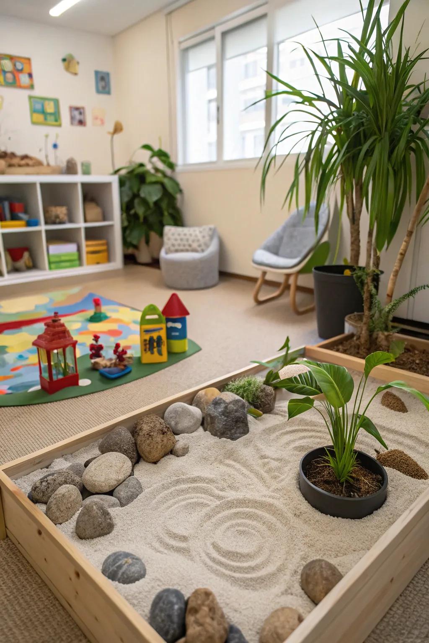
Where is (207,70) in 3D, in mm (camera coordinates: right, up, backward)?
(-67, 2433, -4391)

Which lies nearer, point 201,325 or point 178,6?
point 201,325

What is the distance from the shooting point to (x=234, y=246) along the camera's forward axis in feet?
14.2

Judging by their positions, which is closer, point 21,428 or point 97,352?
point 21,428

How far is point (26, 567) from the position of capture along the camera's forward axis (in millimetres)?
1166

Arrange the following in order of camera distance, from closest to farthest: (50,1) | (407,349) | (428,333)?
1. (407,349)
2. (428,333)
3. (50,1)

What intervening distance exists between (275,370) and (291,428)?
348mm

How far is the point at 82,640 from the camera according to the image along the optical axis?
0.98 metres

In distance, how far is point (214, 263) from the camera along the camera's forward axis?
13.4ft

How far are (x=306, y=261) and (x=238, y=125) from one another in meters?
1.74

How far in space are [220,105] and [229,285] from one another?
5.46 feet

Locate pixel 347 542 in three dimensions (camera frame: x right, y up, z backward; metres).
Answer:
(0.33, -0.55, -1.13)

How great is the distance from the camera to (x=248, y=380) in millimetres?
1826

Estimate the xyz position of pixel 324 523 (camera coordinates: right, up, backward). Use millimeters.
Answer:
(289, -531, -1188)

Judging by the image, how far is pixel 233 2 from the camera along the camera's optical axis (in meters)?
3.86

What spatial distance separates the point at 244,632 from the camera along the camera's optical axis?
0.91m

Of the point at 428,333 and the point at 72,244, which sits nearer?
the point at 428,333

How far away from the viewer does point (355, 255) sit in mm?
2520

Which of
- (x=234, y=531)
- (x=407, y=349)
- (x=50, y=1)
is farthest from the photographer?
(x=50, y=1)

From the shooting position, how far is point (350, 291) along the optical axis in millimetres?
2535

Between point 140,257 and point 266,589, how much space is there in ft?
14.9

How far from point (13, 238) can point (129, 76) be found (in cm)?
230

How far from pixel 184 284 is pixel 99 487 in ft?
9.21
